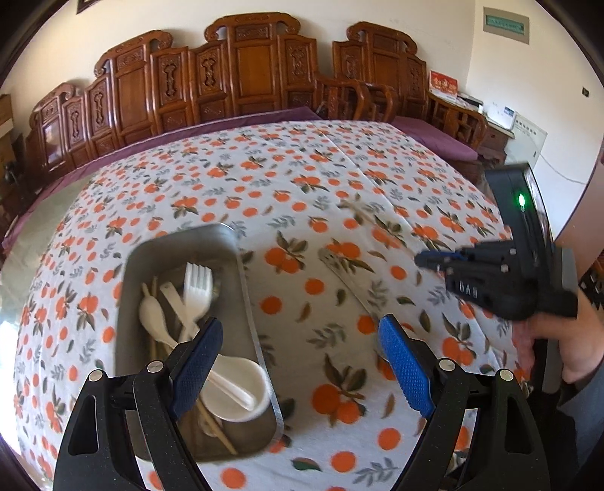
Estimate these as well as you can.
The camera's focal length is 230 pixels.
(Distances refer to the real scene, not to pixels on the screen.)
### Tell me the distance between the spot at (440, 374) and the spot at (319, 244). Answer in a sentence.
My estimate is 22.4 cm.

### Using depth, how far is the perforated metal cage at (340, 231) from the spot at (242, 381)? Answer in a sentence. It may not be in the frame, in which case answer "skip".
skip

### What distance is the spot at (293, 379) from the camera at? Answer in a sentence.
It's roughly 17.8 cm from the lens.

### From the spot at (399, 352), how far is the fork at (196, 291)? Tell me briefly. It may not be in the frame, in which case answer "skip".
About 16.5 cm.

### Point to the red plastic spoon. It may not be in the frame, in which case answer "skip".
skip

